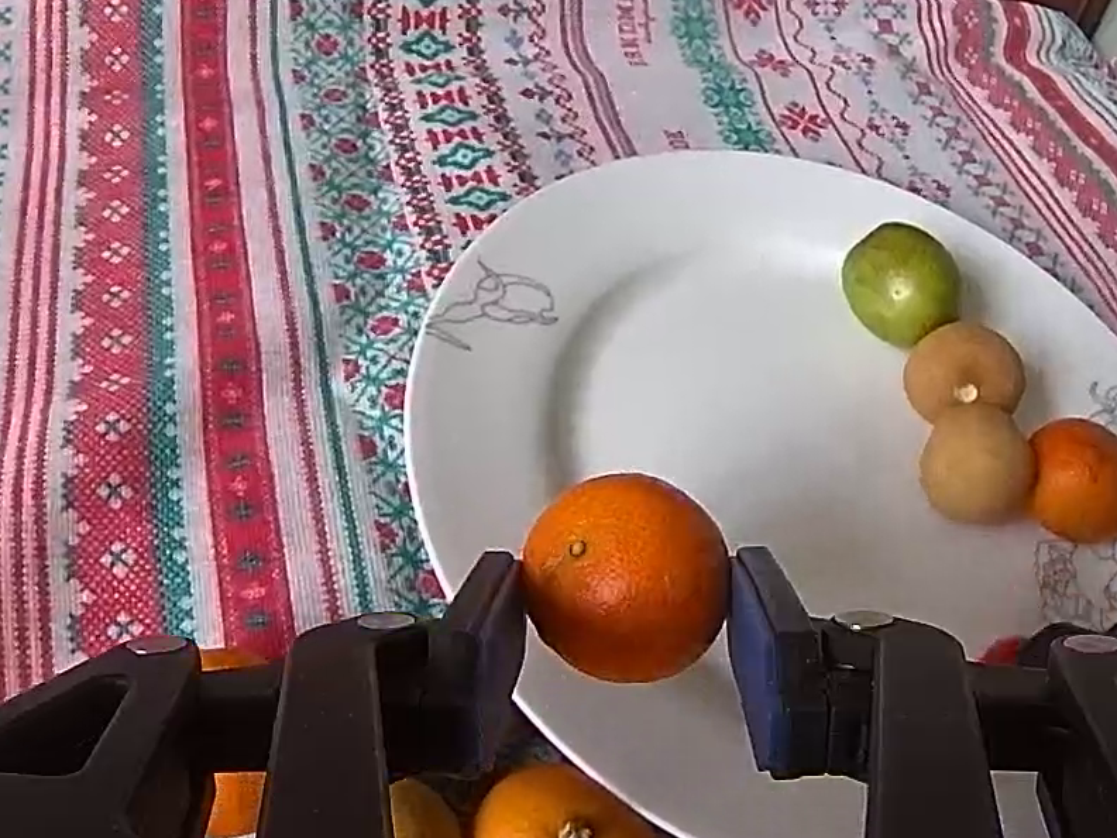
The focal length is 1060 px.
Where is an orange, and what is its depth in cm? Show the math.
Pixel: (619, 567)
Endpoints: (624, 473), (624, 682)
Size in pixels = 682 − 473 = 209 px
Real size ≈ 3.0 cm
Distance from the camera = focal length × real size / size in pixels = 1060 × 3.0 / 209 = 15.2 cm
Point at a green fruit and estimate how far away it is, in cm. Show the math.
Pixel: (901, 281)
Endpoints: (869, 233), (932, 330)
Size in pixels = √((932 − 869)² + (330 − 233)²) = 116 px
Real size ≈ 2.9 cm
Distance from the camera = focal length × real size / size in pixels = 1060 × 2.9 / 116 = 26.5 cm
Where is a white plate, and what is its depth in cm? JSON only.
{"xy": [650, 312], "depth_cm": 25.8}
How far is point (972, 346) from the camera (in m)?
0.245
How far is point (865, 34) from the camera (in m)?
0.381
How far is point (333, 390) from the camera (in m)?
0.228
